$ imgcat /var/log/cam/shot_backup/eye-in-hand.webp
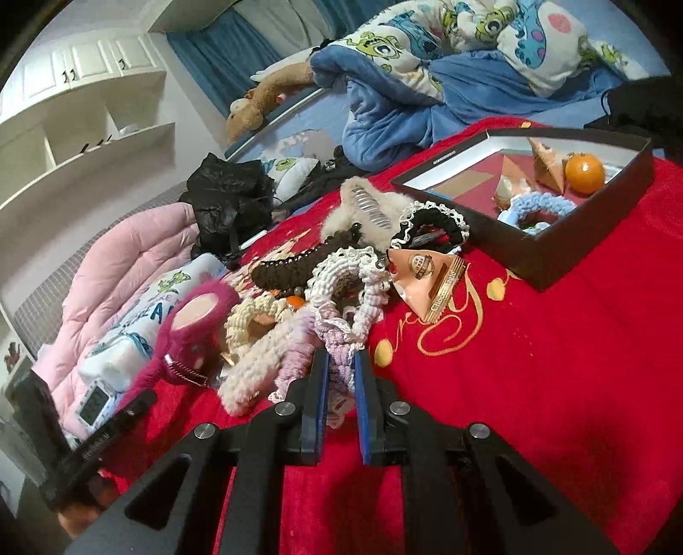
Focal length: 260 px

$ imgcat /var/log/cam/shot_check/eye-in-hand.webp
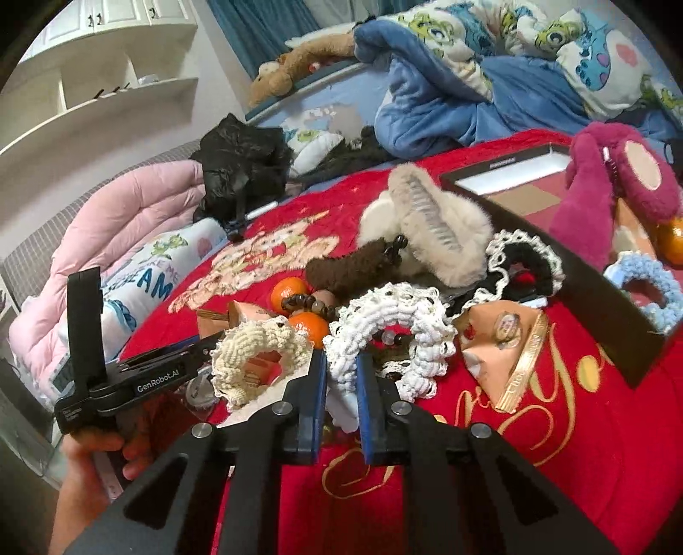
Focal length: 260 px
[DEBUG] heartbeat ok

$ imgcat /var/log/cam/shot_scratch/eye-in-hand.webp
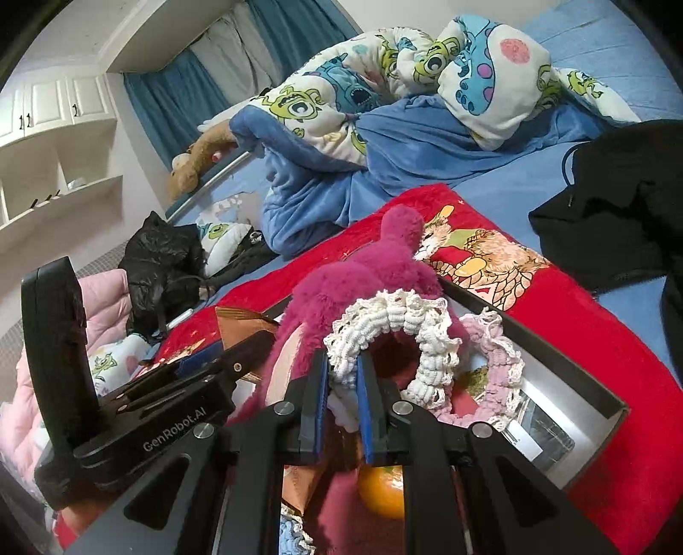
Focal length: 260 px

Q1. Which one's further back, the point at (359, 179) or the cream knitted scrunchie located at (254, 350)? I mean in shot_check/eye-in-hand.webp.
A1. The point at (359, 179).

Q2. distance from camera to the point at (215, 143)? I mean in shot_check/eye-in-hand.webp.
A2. 100.6 cm.

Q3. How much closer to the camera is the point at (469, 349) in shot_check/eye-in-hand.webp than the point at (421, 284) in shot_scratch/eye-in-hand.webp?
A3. 4.1 cm.

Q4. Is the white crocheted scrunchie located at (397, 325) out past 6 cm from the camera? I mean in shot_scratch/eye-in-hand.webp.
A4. Yep.

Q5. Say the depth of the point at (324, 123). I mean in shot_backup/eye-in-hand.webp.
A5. 116.6 cm.

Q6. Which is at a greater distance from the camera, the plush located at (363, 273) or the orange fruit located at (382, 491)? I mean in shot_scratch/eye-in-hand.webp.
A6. The plush.

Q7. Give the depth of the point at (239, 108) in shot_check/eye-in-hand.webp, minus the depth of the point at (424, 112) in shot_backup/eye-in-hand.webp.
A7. 53.5 cm.

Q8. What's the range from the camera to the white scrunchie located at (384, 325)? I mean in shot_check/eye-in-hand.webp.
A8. 11.9 cm.

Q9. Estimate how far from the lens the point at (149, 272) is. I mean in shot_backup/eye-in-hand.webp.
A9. 93.6 cm.

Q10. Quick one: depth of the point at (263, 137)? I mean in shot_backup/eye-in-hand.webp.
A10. 126.9 cm.

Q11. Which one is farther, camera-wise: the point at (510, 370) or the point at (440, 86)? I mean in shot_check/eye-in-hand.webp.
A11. The point at (440, 86).

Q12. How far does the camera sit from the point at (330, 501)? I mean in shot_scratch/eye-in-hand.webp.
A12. 11.0 cm.

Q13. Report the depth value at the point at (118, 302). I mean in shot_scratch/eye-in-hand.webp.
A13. 93.7 cm.

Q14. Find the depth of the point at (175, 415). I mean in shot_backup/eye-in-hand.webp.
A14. 24.3 cm.

